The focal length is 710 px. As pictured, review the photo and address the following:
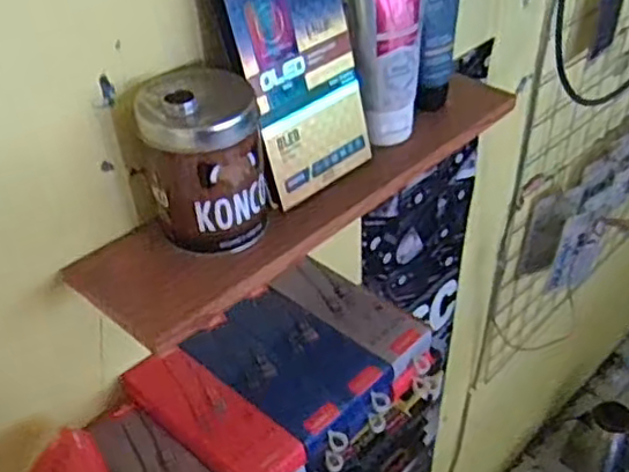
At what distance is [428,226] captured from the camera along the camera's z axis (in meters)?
0.843

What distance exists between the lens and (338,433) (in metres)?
0.526

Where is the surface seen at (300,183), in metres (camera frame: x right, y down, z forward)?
(-0.010, -0.035, 0.524)

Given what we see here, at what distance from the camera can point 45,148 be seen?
1.453 feet

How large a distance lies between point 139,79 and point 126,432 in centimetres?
26.0

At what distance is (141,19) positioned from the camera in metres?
0.456

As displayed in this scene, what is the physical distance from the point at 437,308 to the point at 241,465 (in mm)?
528

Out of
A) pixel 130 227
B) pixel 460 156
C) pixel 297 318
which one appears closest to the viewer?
pixel 130 227

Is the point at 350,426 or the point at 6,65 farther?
the point at 350,426

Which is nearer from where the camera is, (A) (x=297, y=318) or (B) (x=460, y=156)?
(A) (x=297, y=318)

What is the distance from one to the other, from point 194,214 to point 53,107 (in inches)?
3.99

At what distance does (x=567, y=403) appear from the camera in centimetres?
197.7

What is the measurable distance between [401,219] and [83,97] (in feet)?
1.364

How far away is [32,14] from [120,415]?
0.293 metres

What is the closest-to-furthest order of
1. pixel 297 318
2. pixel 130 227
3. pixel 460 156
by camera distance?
pixel 130 227 < pixel 297 318 < pixel 460 156

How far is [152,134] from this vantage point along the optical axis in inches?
17.43

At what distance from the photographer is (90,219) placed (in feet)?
1.597

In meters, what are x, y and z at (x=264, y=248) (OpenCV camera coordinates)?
(-0.035, 0.011, 0.508)

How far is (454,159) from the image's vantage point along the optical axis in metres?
0.834

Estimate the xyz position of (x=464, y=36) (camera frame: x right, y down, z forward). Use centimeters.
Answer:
(14.9, -19.1, 74.5)

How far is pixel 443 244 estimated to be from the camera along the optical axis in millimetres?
903

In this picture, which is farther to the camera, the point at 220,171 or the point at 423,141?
the point at 423,141

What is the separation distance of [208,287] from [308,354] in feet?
0.440
